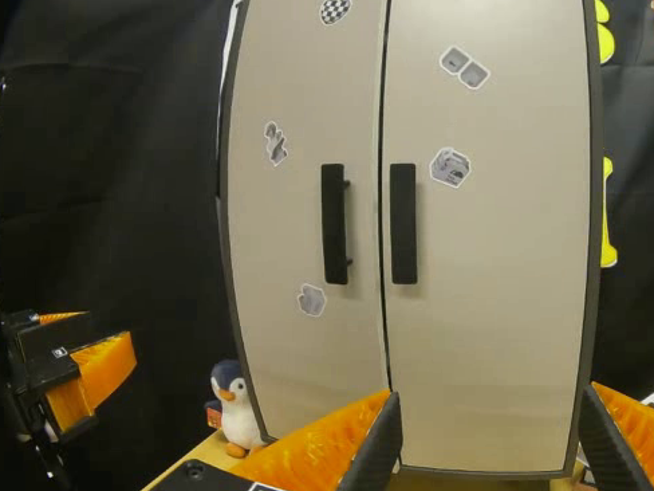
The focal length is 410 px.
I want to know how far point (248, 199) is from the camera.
0.568 m

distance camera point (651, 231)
0.790 m

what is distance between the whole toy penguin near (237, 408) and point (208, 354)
0.489 m

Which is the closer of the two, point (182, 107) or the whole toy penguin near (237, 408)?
The whole toy penguin near (237, 408)

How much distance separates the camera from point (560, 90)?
0.374 m

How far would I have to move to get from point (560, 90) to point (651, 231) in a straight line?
0.719 m

